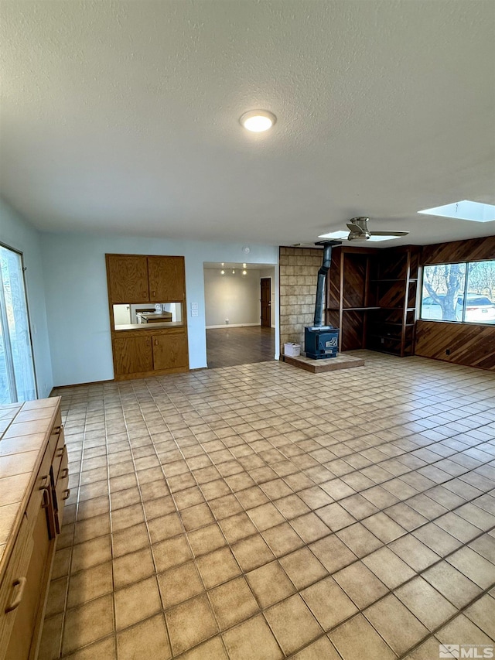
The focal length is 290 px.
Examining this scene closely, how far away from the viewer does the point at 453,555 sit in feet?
5.64

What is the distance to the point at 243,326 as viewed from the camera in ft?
38.1

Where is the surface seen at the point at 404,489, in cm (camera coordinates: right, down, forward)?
(122, 124, 227)

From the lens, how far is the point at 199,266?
18.4 ft

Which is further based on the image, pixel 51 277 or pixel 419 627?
pixel 51 277

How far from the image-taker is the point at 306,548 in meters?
1.76

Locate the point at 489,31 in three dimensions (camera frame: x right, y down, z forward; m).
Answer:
(0.85, -1.05, 1.03)

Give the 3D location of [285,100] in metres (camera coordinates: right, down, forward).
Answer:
(0.18, -1.09, 1.39)

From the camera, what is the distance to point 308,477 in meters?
2.42

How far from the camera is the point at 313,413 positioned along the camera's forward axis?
3680 mm

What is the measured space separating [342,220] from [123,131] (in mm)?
3193

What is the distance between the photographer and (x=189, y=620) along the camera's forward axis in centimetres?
139

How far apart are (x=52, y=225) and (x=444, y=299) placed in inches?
290

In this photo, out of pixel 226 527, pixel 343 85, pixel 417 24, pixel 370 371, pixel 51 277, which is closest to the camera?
pixel 417 24

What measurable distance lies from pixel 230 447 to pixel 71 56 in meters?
2.88

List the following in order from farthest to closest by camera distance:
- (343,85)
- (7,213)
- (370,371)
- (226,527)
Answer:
(370,371)
(7,213)
(226,527)
(343,85)

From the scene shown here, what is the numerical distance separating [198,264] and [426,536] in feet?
16.4

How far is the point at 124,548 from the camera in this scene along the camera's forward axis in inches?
70.4

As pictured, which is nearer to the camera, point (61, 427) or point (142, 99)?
point (142, 99)

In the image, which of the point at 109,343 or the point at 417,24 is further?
the point at 109,343

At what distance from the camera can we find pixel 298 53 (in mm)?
1112

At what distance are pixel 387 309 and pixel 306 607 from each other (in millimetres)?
6732

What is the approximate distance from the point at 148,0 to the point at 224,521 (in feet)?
8.36
